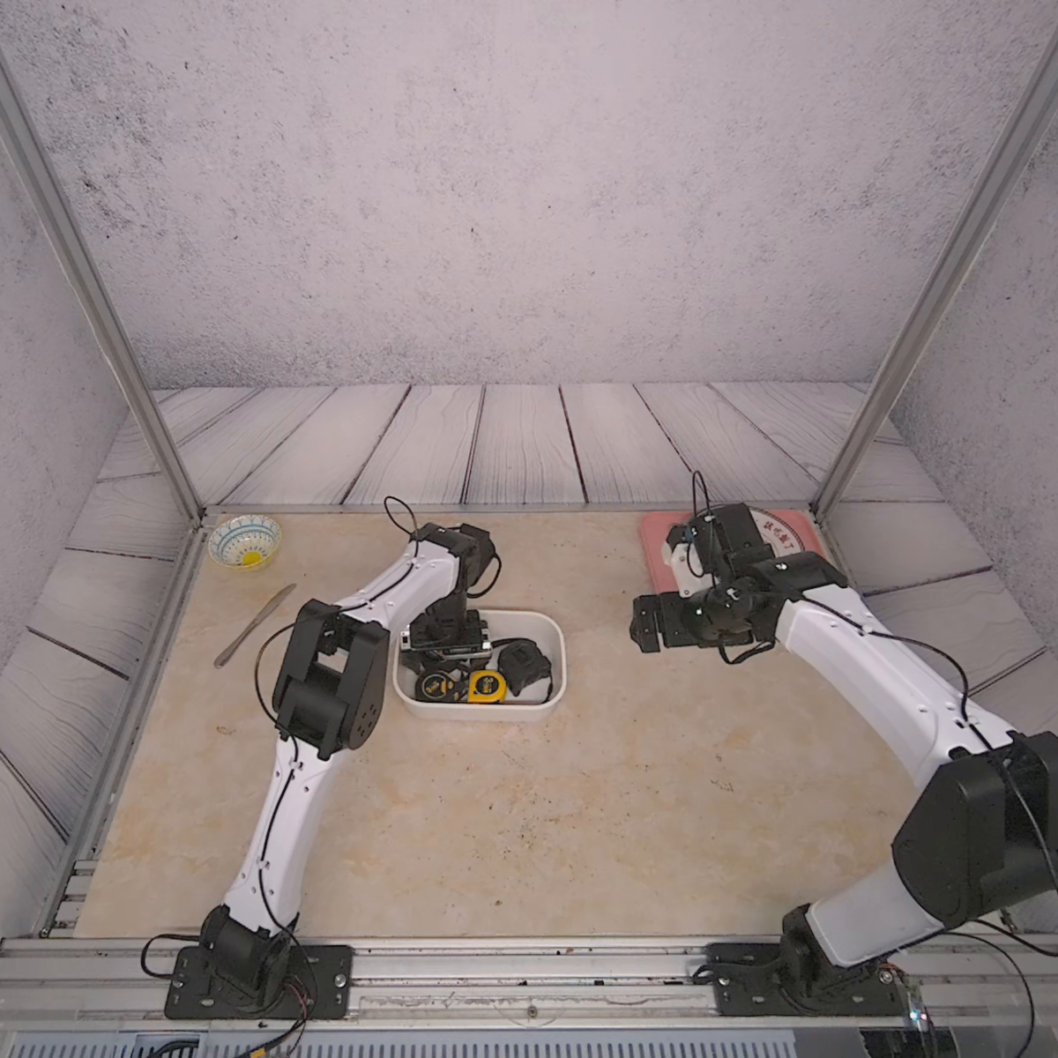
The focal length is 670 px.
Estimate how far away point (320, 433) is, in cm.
115.3
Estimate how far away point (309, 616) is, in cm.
63.7
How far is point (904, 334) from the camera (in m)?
0.999
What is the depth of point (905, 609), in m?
1.062
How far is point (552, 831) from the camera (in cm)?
86.2
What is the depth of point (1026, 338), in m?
0.817
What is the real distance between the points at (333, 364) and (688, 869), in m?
0.881
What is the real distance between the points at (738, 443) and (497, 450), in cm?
42.6
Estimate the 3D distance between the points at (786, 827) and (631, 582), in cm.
42.5
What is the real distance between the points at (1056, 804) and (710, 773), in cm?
49.9
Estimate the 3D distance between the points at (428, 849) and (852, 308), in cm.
97.3
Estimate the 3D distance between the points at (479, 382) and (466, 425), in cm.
9.0
